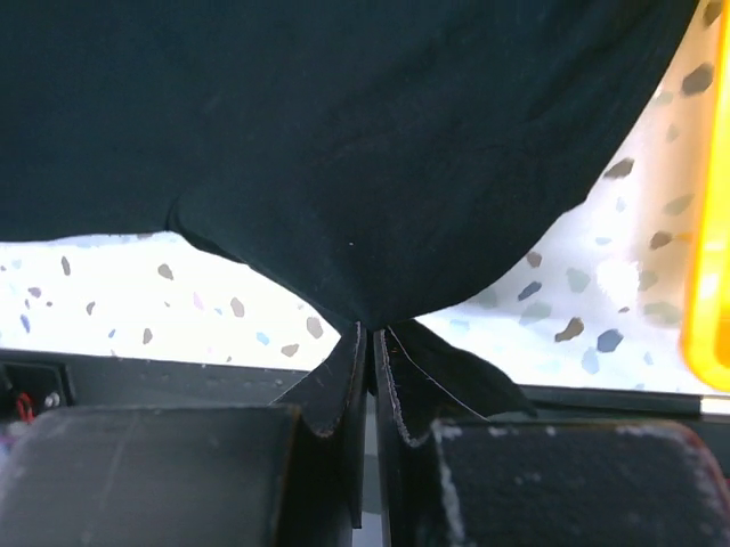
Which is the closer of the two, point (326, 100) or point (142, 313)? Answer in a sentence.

Point (326, 100) is nearer the lens.

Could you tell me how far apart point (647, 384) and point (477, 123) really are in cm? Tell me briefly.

About 18.1 centimeters apart.

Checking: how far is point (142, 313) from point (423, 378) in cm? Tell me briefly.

Around 37.5 centimeters, point to point.

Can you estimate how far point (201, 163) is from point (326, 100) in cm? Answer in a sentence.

My estimate is 10.9 centimeters.

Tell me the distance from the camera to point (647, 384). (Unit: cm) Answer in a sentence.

Its depth is about 26.1 centimeters.

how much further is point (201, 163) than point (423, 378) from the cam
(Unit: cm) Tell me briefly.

Approximately 22.2 centimeters.

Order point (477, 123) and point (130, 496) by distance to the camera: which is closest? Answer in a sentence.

Point (130, 496) is the nearer one.

